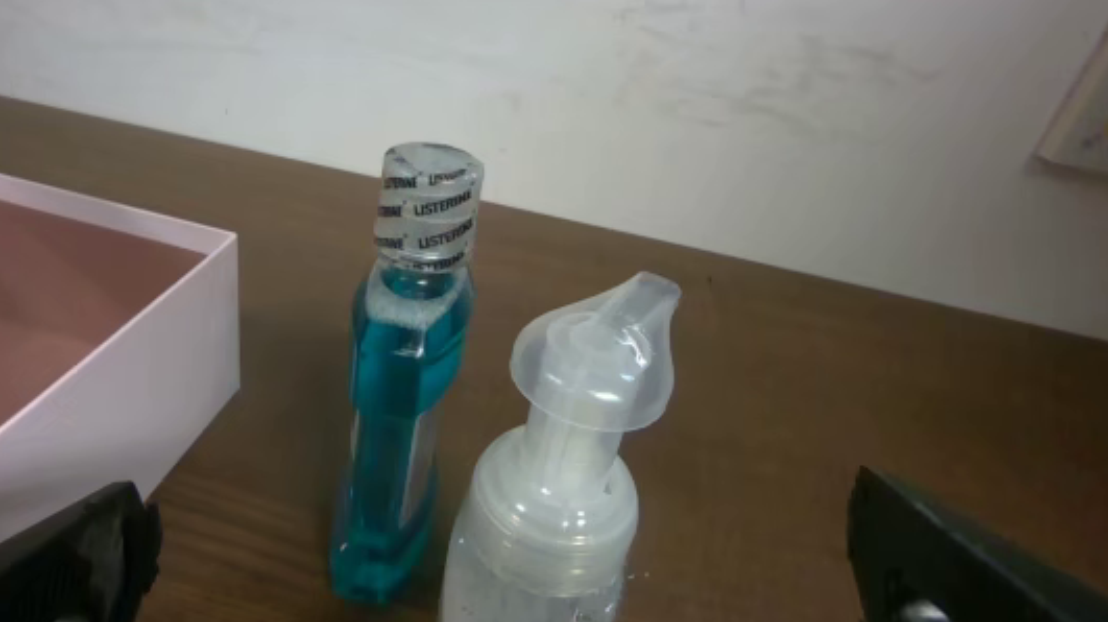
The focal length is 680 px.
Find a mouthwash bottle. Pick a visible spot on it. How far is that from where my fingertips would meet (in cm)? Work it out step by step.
Where the fingertips would meet: at (470, 519), depth ~ 9.5 cm
Mouthwash bottle: at (405, 399), depth ~ 21.1 cm
Ahead = object depth - fingertip depth = 21.1 - 9.5 = 11.6 cm
Right of the fingertips ~ -2.0 cm
Down from the fingertips ~ 0.5 cm
Distance = sqrt(ahead**2 + right**2 + down**2) = sqrt(11.6**2 + (-2.0)**2 + 0.5**2) = 11.8 cm
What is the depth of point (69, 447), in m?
0.225
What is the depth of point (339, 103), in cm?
60.8
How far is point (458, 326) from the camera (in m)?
0.221
